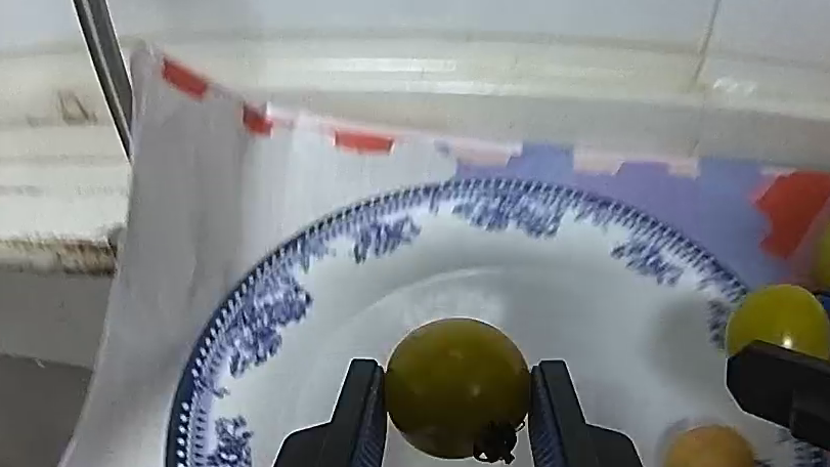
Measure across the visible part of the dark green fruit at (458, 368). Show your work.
Physical size ~ 2.6 cm
Edge pixels: (453, 458), (461, 317)
Size in pixels = sqrt((461 - 453)**2 + (458 - 317)**2) = 141 px
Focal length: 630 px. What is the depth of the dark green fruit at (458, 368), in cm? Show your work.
Distance from the camera = focal length * physical size / size in pixels = 630 * 2.6 / 141 = 11.6 cm
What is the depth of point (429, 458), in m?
0.190
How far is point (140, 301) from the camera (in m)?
0.178
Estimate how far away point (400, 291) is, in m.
0.234
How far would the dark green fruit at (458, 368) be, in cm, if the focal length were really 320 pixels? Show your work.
Distance from the camera = focal length * physical size / size in pixels = 320 * 2.6 / 141 = 5.9 cm
